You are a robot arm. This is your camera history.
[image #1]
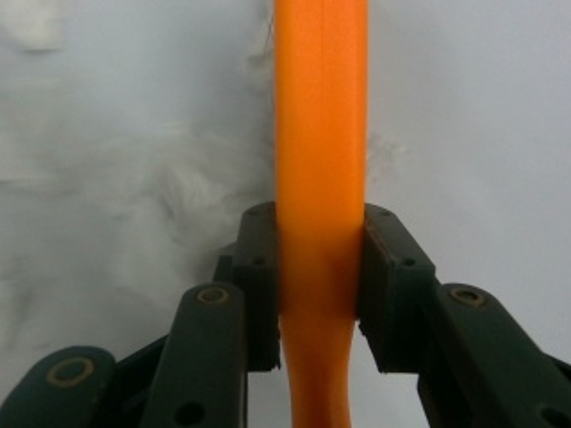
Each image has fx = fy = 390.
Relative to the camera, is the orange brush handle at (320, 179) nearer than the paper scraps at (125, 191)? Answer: yes
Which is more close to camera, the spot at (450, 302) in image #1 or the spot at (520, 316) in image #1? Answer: the spot at (450, 302) in image #1
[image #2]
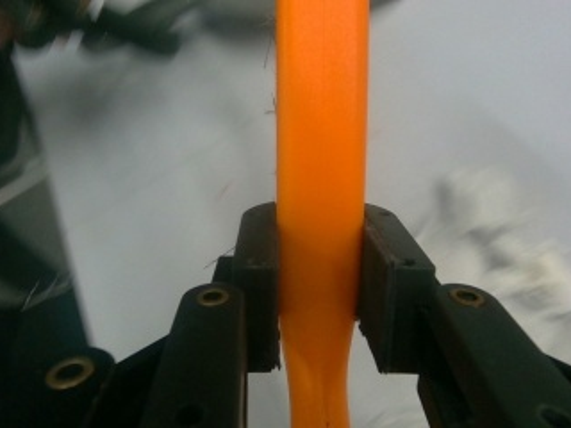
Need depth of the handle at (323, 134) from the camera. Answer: around 0.087 m
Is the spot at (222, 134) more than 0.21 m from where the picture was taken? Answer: yes
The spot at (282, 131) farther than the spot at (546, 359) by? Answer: around 0.033 m
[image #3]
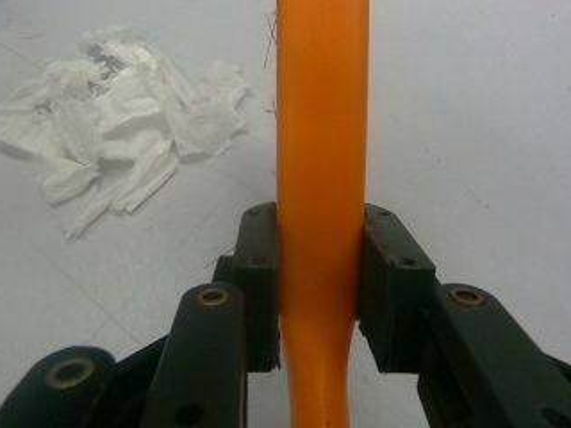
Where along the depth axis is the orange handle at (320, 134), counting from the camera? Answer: around 0.088 m
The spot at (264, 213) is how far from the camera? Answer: around 0.107 m
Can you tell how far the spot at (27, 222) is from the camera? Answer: around 0.209 m
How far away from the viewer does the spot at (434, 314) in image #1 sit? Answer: around 0.071 m
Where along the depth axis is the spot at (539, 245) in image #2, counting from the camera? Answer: around 0.206 m
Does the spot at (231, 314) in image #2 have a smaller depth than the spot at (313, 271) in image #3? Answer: yes
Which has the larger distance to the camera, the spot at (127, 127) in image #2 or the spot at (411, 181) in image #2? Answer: the spot at (127, 127) in image #2
